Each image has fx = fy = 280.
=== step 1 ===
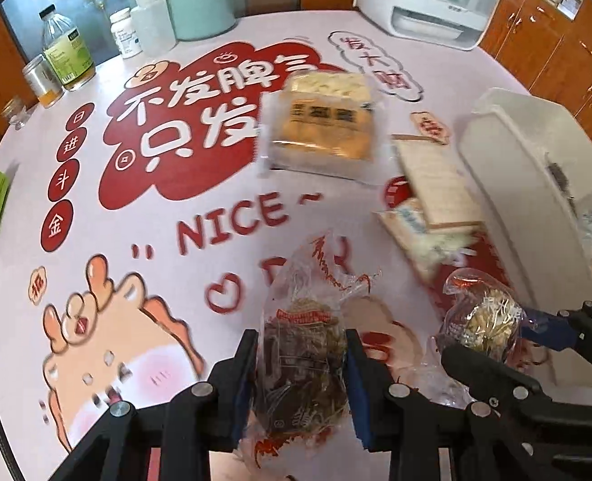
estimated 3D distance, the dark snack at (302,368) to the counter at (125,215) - 218 millimetres.
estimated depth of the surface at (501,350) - 97 millimetres.
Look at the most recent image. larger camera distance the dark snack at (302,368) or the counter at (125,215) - The counter.
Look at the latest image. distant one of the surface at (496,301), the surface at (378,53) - The surface at (378,53).
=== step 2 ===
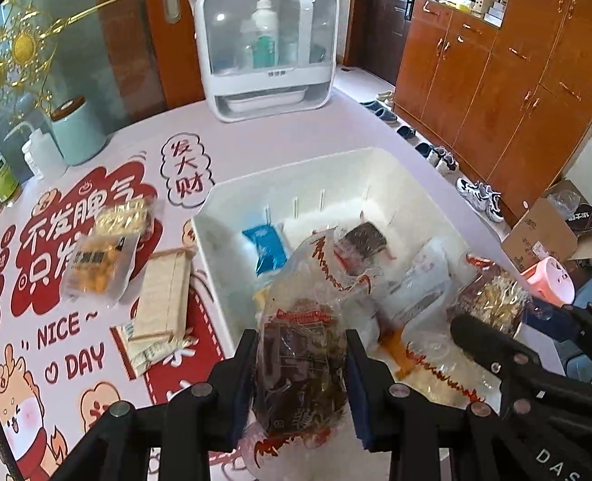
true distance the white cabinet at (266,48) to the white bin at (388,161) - 326 millimetres.
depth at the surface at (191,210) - 372 millimetres.
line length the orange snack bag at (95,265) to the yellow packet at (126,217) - 88 millimetres.
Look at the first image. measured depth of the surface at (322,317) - 98 millimetres.
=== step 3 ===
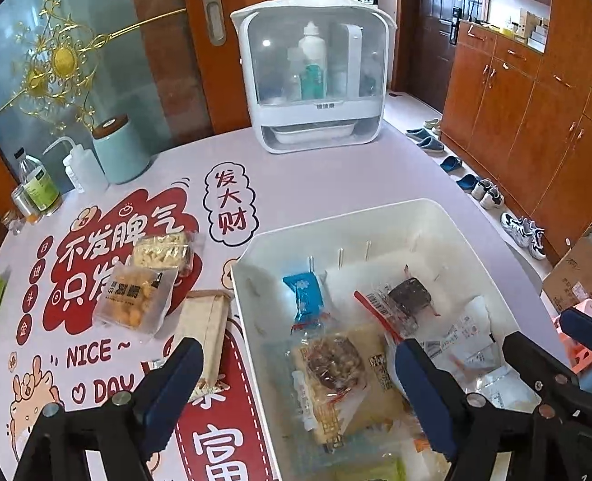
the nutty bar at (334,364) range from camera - 223 millimetres.
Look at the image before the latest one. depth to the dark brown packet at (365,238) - 325 millimetres.
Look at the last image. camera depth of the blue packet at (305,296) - 294 millimetres.
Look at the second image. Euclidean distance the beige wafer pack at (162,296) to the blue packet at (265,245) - 126 millimetres.
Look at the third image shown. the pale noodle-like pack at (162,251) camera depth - 350 millimetres.
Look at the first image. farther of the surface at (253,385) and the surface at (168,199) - The surface at (168,199).
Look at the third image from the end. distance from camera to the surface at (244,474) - 139 millimetres.
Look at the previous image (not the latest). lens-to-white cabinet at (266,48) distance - 425 millimetres.
